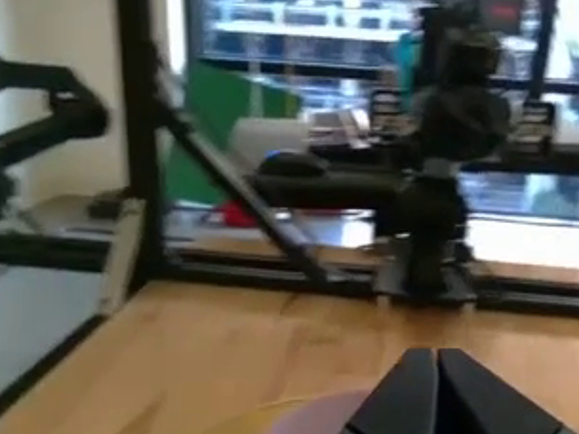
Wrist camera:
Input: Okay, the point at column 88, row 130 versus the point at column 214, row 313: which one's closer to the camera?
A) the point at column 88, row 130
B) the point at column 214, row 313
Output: B) the point at column 214, row 313
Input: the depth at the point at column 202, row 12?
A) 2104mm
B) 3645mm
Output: B) 3645mm
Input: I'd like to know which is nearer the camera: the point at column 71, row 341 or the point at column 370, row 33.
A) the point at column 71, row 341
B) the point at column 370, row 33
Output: A) the point at column 71, row 341
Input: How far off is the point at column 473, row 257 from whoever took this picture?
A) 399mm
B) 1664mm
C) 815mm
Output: C) 815mm
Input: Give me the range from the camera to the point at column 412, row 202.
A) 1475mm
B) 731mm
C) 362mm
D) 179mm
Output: B) 731mm
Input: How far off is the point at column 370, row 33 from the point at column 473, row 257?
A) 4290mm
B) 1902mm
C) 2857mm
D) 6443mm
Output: C) 2857mm
